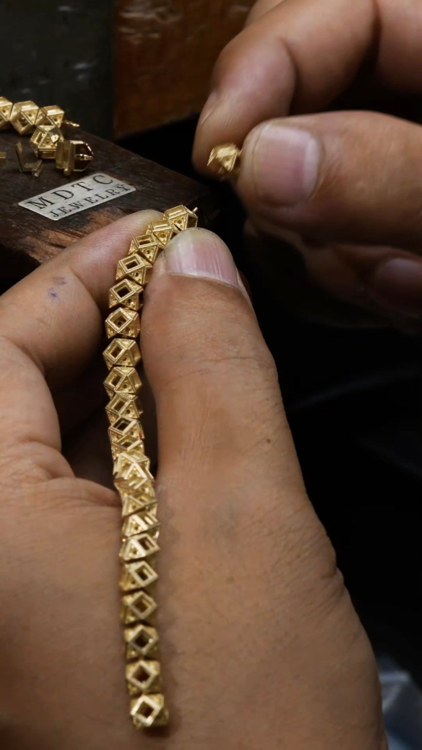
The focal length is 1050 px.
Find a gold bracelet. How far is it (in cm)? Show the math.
Location: (137, 468)
Opposite edges: (133, 239), (137, 727)
Apparent span = √((137 - 133)² + (727 - 239)²) = 488 px
Actual span ≈ 9.0 cm
Distance from the camera = focal length · actual span / apparent span = 1050 · 9.0 / 488 = 19.4 cm
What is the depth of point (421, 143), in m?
0.21
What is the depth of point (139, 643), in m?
0.18
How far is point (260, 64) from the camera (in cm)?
25.3
